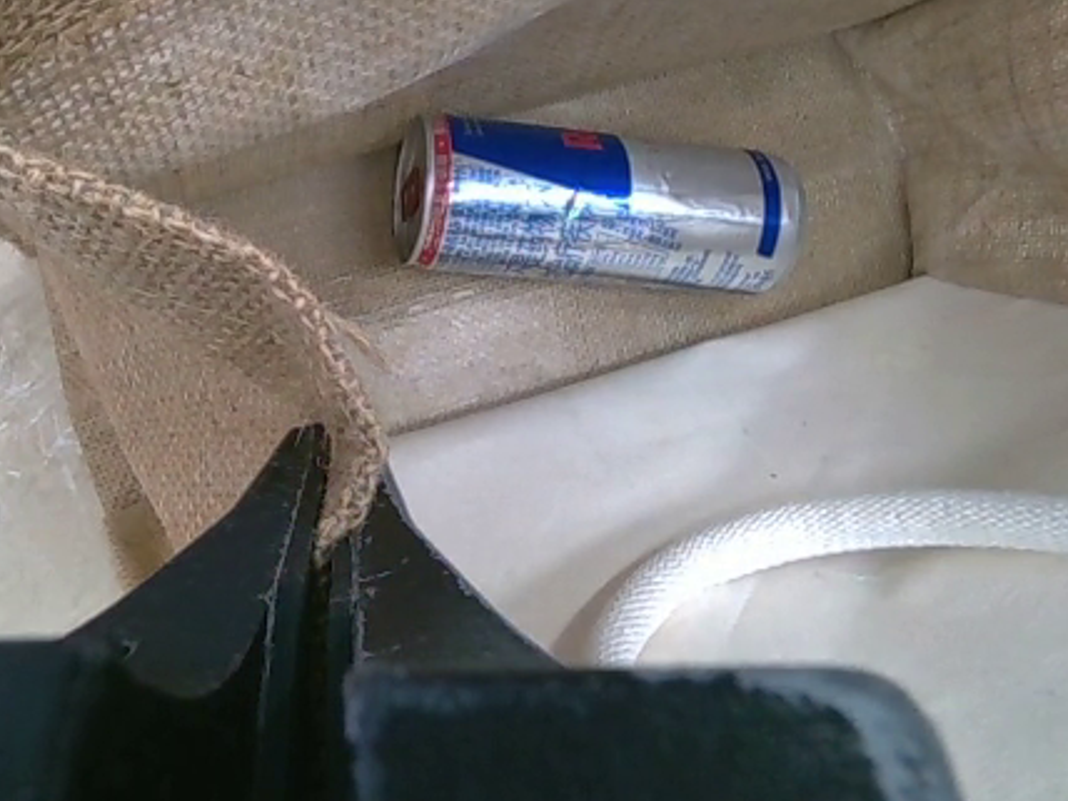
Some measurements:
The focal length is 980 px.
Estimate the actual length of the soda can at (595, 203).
13.7 centimeters
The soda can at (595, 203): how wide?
4.8 centimeters
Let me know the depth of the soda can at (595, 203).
31.4 centimeters
